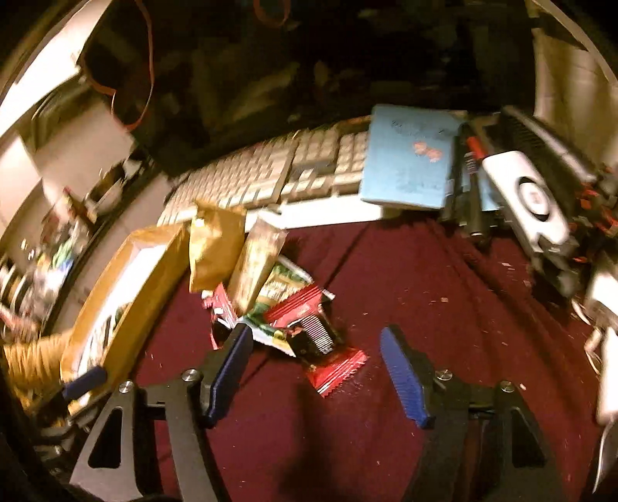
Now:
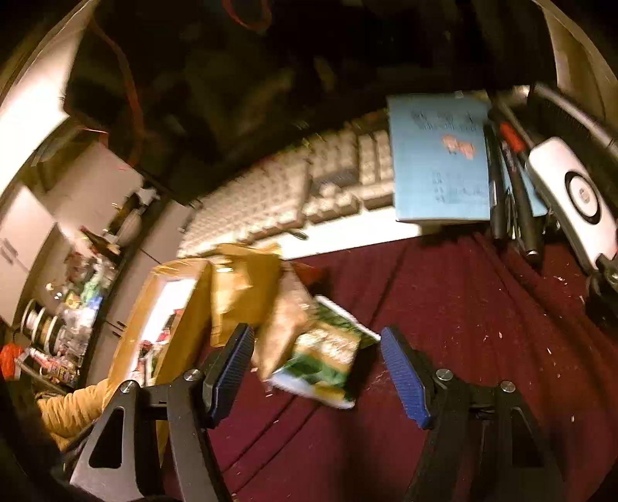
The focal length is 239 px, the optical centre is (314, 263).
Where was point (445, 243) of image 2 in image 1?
[401, 226]
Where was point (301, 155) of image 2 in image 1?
[287, 144]
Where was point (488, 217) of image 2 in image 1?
[440, 206]
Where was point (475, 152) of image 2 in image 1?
[440, 157]
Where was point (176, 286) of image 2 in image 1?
[149, 252]
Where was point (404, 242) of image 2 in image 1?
[366, 223]
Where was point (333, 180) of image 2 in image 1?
[311, 168]
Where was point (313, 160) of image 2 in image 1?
[297, 149]
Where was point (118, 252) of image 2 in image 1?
[95, 221]
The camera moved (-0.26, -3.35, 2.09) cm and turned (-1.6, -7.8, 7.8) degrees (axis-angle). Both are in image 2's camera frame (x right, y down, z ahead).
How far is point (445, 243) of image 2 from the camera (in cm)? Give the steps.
In image 1: (401, 226)
Lens distortion: too large to triangulate
Depth ≈ 16.0 cm
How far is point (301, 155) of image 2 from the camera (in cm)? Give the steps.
In image 1: (287, 144)
Lens distortion: too large to triangulate
Depth ≈ 29.0 cm
